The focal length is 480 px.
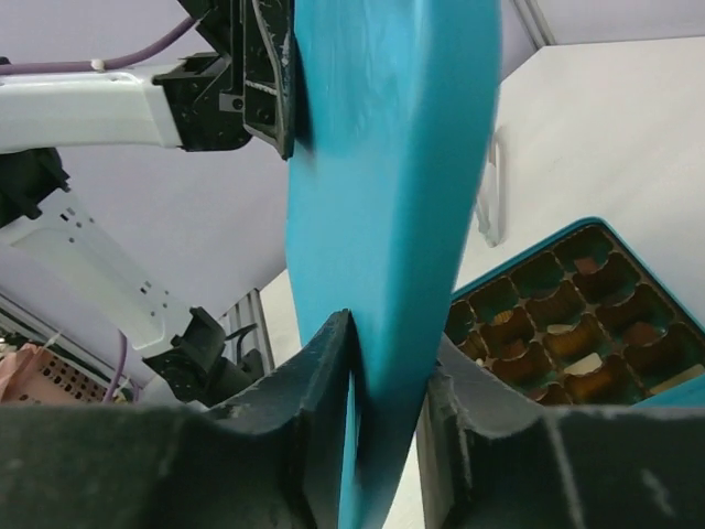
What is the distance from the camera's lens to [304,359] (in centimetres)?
10.2

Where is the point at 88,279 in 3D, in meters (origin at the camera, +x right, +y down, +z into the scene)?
(-0.264, 0.015, 0.496)

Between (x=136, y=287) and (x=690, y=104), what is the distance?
0.629 meters

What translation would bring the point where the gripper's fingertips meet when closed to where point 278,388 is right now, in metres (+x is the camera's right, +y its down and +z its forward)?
(-0.022, 0.005, -0.062)

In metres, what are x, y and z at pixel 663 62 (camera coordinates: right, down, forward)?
(0.398, -0.259, 0.579)

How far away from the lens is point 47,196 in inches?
18.25

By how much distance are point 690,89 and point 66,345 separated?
102.6cm

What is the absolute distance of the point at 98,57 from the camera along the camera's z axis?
28.93 inches

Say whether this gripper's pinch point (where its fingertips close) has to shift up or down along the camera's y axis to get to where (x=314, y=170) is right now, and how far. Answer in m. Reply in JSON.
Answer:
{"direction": "up", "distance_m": 0.053}

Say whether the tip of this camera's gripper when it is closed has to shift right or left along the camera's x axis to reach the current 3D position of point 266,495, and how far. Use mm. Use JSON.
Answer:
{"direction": "left", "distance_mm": 19}

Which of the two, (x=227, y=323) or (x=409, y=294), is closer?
(x=409, y=294)

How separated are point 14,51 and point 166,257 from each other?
1.203 feet

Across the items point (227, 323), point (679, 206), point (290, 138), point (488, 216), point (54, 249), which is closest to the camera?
point (290, 138)

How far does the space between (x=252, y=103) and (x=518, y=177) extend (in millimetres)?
450

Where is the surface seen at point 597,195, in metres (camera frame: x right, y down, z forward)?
(0.259, -0.073, 0.485)

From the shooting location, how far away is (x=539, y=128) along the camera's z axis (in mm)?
660

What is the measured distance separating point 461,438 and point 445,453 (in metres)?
0.017

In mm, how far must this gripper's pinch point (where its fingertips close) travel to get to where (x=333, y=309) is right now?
16

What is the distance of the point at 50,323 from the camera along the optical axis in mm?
873

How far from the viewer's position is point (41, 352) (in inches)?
34.05

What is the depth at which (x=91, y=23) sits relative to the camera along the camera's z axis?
0.717 m

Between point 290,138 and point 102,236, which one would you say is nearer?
point 290,138

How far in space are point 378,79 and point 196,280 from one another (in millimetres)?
868

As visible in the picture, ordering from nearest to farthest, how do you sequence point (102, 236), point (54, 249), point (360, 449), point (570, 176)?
point (360, 449)
point (54, 249)
point (102, 236)
point (570, 176)

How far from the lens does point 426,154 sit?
0.238ft

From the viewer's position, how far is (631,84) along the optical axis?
0.590 metres

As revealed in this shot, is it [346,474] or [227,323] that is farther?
[227,323]
